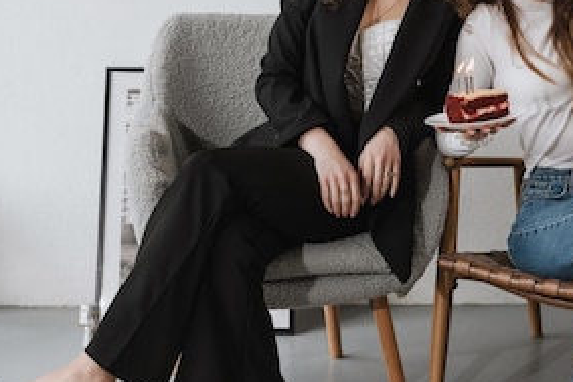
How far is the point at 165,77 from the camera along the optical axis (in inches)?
106

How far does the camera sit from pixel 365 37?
8.14 ft

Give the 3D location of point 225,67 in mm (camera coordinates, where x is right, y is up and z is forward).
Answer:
(-151, 309, 2756)

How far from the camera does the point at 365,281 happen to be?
2.33 m

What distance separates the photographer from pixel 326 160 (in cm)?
230

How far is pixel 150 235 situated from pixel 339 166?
409 millimetres

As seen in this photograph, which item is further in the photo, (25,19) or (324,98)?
(25,19)

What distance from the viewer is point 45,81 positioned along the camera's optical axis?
3261 mm

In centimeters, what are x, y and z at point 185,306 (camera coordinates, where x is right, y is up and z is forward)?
(-19, -22, 214)

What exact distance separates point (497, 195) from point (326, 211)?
1151 millimetres

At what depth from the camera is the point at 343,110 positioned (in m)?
2.44

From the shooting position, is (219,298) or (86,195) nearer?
(219,298)

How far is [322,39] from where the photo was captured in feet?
8.09

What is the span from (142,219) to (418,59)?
2.24 ft

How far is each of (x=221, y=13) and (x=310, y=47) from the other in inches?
21.8

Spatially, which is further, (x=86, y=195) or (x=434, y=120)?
(x=86, y=195)

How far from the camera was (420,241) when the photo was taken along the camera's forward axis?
7.70 ft

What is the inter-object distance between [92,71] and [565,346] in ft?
5.12

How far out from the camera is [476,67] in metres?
2.39

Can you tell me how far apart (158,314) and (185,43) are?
2.79ft

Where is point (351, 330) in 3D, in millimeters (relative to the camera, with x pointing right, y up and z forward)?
(186, -397, 3163)
